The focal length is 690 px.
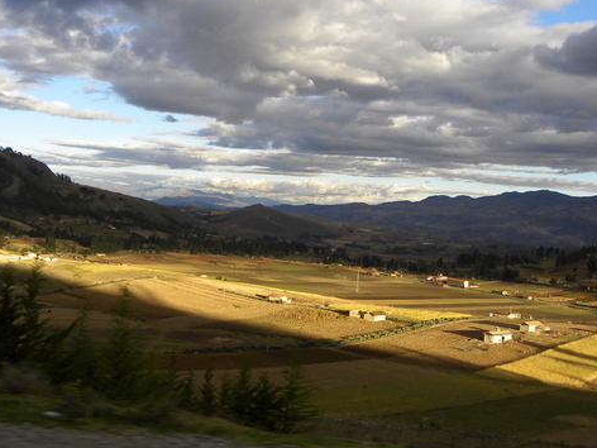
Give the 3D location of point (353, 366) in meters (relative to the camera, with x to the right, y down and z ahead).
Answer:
(4.50, 11.51, 56.76)

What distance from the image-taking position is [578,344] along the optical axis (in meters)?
70.1

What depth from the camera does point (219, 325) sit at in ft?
249

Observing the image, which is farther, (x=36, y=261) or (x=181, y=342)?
(x=181, y=342)

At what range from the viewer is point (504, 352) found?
65.1 meters

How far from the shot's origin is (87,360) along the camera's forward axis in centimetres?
1605

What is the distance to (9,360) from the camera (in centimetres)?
1498

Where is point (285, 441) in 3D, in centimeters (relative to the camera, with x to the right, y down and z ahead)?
(-17, 285, 934)

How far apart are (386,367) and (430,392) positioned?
31.9ft

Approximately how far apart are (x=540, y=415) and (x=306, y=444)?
35.9 metres

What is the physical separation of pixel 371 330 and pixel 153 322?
936 inches

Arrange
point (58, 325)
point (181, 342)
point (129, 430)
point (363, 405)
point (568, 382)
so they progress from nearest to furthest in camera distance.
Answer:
point (129, 430)
point (58, 325)
point (363, 405)
point (568, 382)
point (181, 342)

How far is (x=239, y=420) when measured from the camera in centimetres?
1502

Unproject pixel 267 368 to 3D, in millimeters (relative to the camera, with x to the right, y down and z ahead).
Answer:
(-2280, 10808, 52603)

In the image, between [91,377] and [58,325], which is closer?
[91,377]

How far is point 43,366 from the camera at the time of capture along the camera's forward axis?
14817mm

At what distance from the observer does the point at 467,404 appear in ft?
145

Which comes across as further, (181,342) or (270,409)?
(181,342)

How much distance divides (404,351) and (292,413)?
5014cm

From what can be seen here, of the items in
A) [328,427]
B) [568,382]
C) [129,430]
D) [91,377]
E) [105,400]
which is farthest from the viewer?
[568,382]

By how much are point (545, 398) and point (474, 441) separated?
28519 mm

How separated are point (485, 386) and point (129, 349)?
38.7 meters

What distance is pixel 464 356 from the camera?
62.3m
